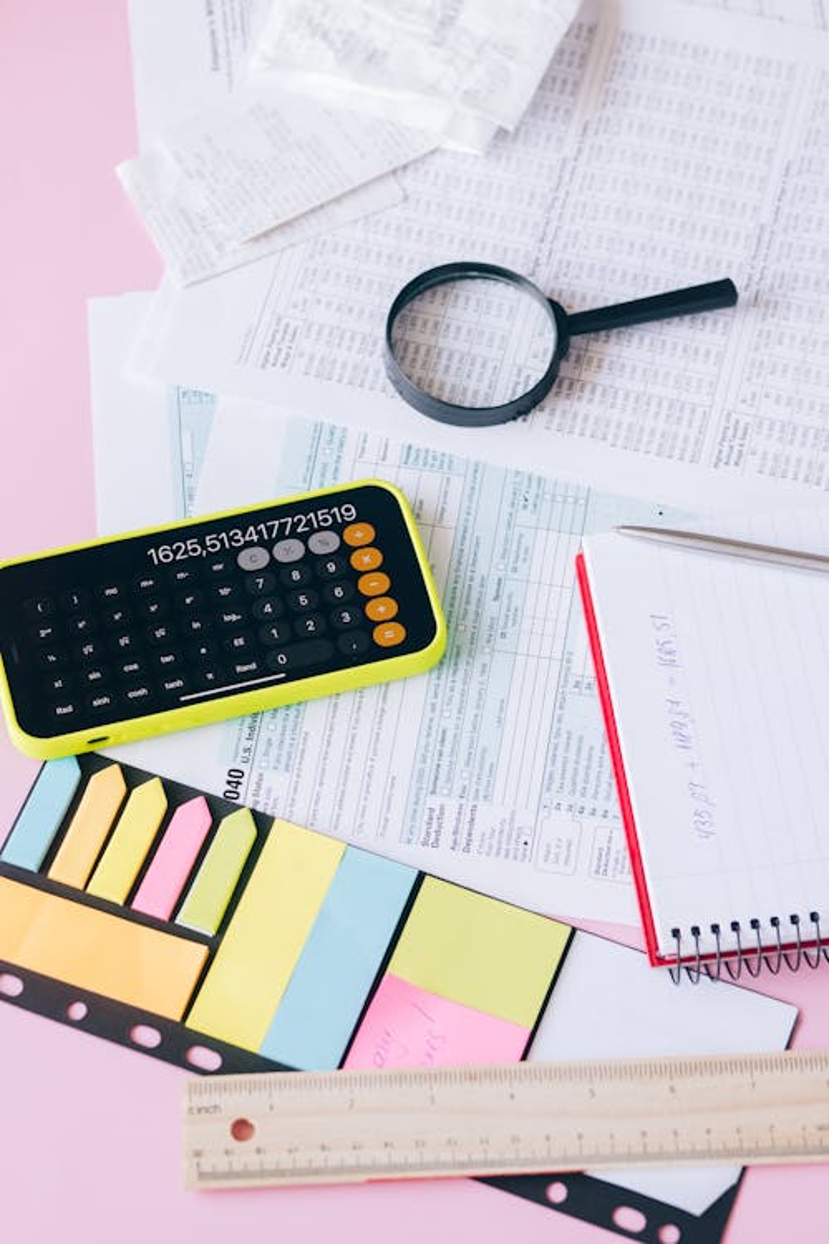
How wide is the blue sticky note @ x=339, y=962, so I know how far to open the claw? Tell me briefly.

To grasp the blue sticky note @ x=339, y=962, the gripper must open about 2.6 cm.

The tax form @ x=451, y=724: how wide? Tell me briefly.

The true width of the tax form @ x=451, y=724 is 20.0 cm.

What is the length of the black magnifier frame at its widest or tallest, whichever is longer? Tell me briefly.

A ruler laid along the black magnifier frame would read about 13.0 cm.

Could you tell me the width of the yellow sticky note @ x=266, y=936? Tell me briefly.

The real width of the yellow sticky note @ x=266, y=936 is roughly 2.5 cm.

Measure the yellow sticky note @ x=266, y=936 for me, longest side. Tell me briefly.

The length of the yellow sticky note @ x=266, y=936 is about 7.5 cm.

